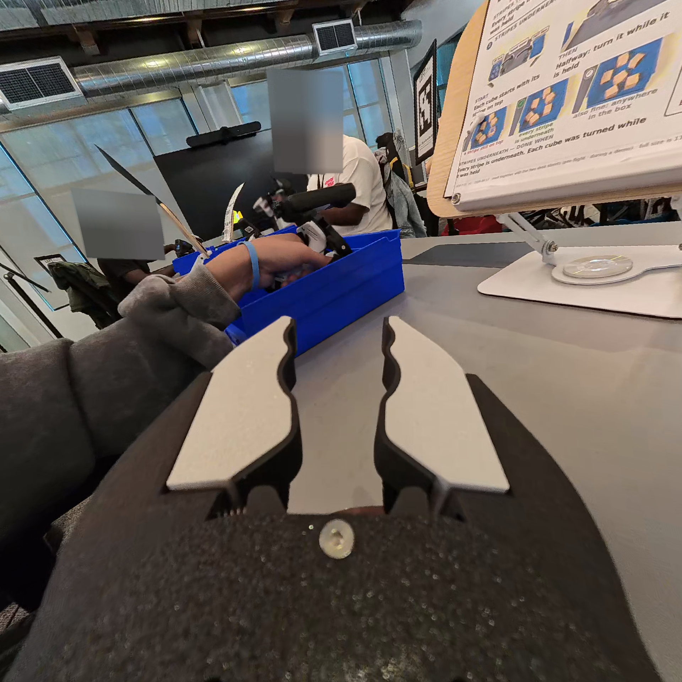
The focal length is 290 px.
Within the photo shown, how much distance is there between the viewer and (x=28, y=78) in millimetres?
2881

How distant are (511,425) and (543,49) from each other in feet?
1.254

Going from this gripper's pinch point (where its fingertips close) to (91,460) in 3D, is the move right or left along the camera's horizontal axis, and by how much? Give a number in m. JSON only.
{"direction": "left", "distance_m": 0.288}

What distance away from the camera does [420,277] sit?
54.0 centimetres

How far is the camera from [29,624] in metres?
0.273

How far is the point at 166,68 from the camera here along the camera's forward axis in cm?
342.7

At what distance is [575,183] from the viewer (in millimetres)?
231

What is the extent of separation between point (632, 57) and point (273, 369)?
0.350 meters

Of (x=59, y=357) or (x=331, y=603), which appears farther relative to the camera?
(x=59, y=357)

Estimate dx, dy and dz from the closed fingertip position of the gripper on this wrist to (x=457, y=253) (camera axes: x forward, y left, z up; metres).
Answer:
(0.443, -0.239, 0.170)

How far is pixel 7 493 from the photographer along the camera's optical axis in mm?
282

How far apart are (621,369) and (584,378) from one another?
1.06 inches

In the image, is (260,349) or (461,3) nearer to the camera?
(260,349)

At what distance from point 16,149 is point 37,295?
1.804 meters

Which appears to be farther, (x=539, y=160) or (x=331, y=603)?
(x=539, y=160)

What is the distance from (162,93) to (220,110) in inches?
30.29

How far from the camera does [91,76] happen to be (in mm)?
3162

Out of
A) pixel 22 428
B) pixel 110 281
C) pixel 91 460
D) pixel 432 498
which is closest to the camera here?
pixel 432 498

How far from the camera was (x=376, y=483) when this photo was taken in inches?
8.01

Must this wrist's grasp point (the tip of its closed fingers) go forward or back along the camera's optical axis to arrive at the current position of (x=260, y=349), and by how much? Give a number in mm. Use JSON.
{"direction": "back", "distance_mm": 42}

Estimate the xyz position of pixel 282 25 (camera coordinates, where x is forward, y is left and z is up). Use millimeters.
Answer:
(4053, 828, 4466)

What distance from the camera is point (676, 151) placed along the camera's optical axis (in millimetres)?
184

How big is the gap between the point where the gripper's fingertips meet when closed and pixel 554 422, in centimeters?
17.4

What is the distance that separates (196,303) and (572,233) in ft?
1.931

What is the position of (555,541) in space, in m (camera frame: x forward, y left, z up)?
(0.053, -0.039, -0.037)

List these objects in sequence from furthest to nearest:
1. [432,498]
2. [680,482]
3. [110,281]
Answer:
1. [110,281]
2. [680,482]
3. [432,498]

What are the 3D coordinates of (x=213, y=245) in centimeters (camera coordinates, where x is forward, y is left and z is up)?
(386.3, 172.4, 128.3)
